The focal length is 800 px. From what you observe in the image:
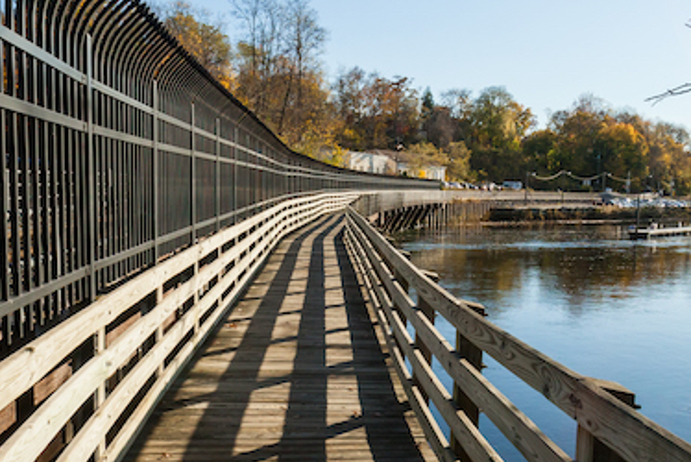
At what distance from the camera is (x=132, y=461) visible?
17.3 feet

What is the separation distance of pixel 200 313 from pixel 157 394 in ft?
7.10

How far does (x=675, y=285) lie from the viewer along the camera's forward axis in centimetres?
3098

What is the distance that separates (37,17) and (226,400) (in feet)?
12.0

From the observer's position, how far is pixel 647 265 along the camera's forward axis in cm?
3880

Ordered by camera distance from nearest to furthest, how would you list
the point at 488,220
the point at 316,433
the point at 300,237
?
the point at 316,433
the point at 300,237
the point at 488,220

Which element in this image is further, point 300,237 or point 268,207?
point 300,237

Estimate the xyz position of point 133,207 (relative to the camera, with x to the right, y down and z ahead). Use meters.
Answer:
(-1.68, -0.18, 6.48)

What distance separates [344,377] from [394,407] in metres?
1.06

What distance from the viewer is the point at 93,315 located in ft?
13.5

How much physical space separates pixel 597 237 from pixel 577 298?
33.1 metres

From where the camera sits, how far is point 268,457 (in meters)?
5.42

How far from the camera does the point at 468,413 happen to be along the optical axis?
4.52m

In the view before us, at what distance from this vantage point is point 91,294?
5.00m

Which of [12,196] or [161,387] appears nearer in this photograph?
[12,196]

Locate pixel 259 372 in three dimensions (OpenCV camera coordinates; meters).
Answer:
(-0.83, 1.38, 7.76)

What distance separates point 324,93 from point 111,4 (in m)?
66.6

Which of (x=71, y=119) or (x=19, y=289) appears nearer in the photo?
(x=19, y=289)

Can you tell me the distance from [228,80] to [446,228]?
21711mm

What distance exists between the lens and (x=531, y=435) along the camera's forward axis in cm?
328

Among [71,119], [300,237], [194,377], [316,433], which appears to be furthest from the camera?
[300,237]

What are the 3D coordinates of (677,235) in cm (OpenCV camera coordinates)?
(2570, 41, 6099)

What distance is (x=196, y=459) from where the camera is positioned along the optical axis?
17.6 ft
